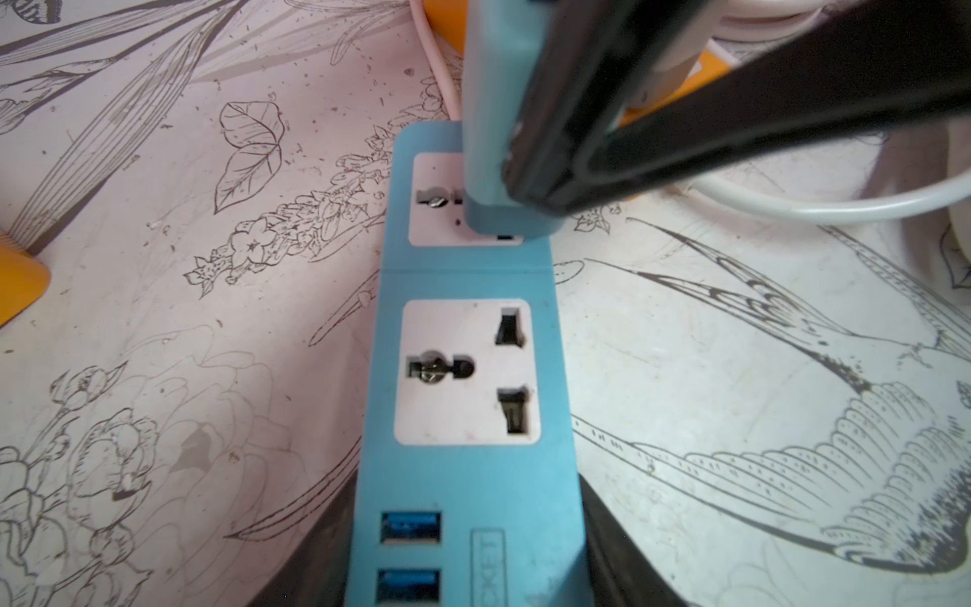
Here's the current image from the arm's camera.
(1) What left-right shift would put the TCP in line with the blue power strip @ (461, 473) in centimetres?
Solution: Left 0.2 centimeters
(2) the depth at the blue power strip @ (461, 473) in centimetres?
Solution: 7.0 centimeters
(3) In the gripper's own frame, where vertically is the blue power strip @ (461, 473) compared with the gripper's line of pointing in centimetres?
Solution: Up 2.6 centimeters
